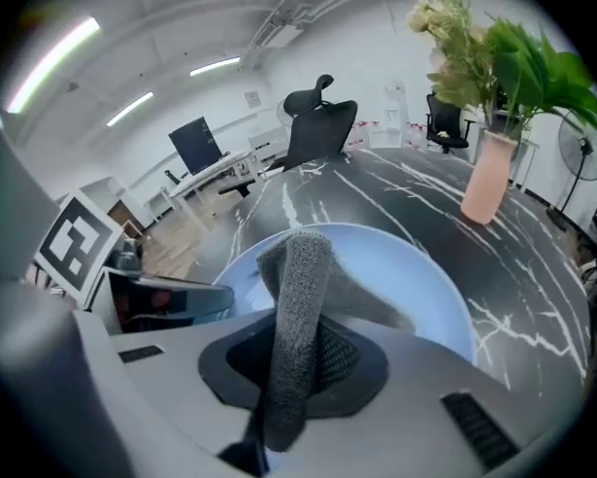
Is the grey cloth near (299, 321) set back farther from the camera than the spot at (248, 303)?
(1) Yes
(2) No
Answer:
2
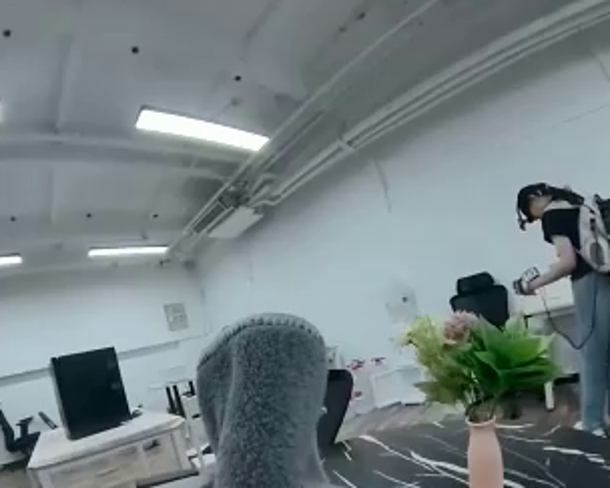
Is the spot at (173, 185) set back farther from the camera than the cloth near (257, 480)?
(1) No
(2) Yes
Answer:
2
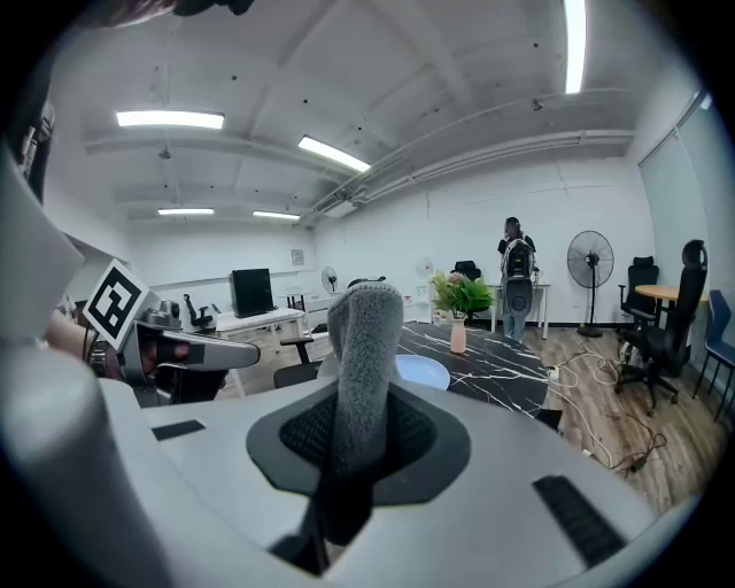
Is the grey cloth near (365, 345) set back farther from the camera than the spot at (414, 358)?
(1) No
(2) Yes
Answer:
1
